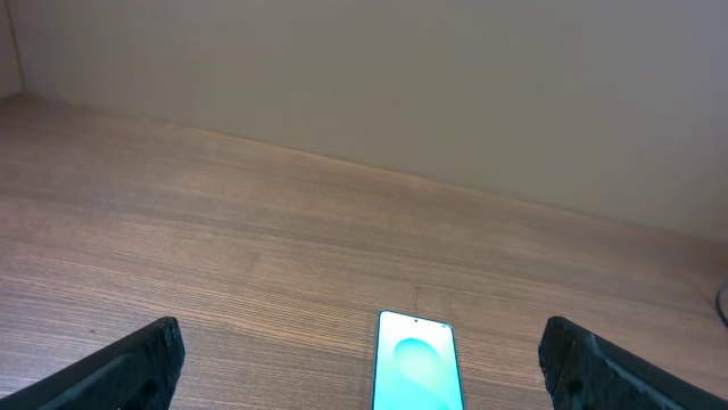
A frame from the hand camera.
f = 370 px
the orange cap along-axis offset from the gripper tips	not in frame
